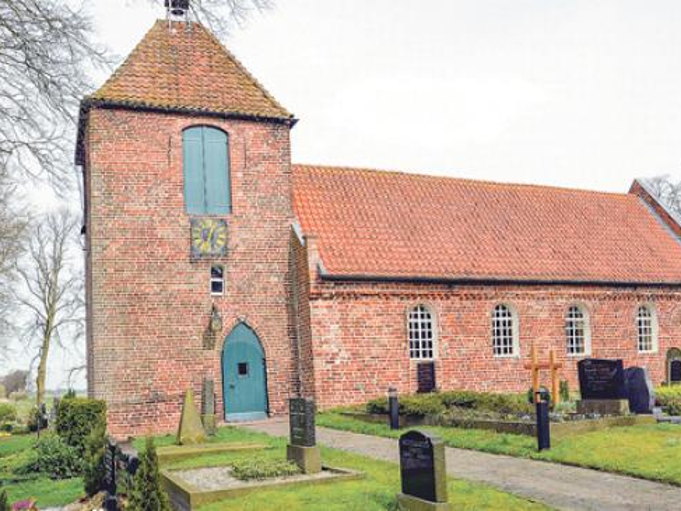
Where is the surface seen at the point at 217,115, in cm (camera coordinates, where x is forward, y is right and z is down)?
(2421, -366, -417)

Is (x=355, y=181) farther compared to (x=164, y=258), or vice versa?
(x=355, y=181)

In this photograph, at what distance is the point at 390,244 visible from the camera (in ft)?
84.0

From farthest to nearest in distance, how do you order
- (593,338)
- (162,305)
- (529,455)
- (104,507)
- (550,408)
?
1. (593,338)
2. (162,305)
3. (550,408)
4. (529,455)
5. (104,507)

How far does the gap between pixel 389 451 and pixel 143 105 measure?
42.8 feet

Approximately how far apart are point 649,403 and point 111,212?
14892 millimetres

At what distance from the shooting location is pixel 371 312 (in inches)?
946

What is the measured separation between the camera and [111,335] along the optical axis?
2211 cm

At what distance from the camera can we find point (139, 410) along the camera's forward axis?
72.6 feet

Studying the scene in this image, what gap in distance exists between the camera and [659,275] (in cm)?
2912

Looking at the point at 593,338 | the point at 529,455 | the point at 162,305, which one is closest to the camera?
the point at 529,455

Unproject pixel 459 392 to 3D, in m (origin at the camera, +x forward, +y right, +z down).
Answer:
(20.53, 3.06, 3.52)

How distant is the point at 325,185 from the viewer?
27.4 metres

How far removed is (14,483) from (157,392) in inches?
258

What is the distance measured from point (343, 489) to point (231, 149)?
49.5 feet

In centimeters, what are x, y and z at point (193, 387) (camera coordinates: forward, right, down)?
(2271, -410, 368)

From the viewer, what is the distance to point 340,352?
2344 centimetres

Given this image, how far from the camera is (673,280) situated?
95.5ft

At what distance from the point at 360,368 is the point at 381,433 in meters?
5.56

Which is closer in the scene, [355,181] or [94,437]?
[94,437]

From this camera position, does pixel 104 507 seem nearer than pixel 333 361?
Yes

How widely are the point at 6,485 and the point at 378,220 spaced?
46.9 ft

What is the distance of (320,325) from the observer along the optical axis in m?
23.2
